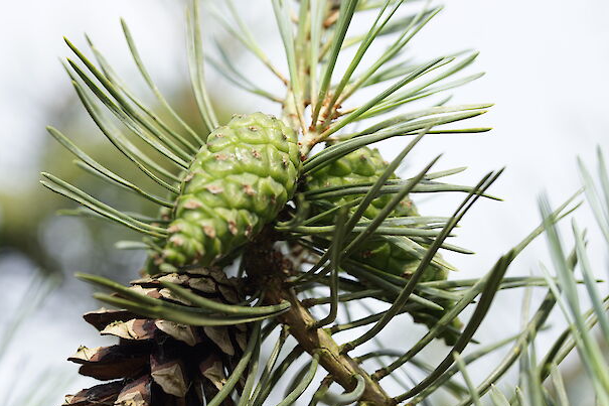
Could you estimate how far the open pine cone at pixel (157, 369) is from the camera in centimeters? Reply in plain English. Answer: Approximately 22.3 cm.
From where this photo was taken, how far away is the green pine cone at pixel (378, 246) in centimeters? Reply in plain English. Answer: Around 23.5 cm.
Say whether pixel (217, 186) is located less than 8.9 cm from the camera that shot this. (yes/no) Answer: no
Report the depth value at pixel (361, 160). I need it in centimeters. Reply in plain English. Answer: I'd say 24.1 cm.
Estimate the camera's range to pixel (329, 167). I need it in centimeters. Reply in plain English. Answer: Depth: 23.8 cm.
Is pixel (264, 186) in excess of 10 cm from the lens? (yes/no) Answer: yes
